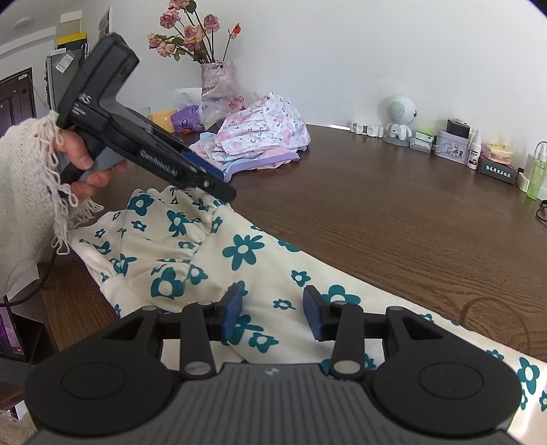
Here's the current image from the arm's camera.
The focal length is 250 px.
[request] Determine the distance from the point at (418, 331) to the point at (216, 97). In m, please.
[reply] ~0.912 m
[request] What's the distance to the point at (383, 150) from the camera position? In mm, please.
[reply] ~525 mm
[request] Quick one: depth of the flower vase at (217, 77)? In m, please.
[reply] ~0.798 m
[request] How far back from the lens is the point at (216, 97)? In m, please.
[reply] ~0.790 m
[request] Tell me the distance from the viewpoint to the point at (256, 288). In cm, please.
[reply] ~16.5 cm
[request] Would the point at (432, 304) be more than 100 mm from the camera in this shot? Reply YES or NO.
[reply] YES
